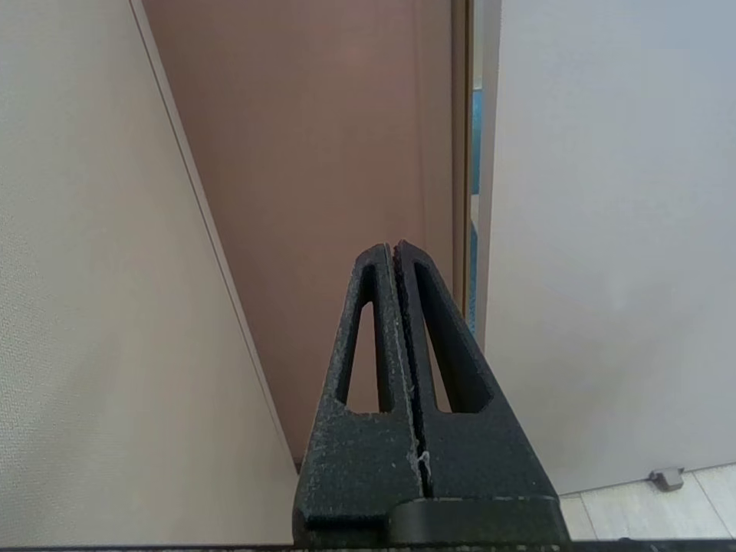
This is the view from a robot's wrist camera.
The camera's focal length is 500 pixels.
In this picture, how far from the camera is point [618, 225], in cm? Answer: 52.7 cm
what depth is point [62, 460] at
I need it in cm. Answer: 23.5 cm
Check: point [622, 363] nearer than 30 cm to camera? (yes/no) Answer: no
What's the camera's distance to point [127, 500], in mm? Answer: 287 mm
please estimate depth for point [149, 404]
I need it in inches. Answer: 13.0 in
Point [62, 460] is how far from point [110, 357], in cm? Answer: 6.8 cm
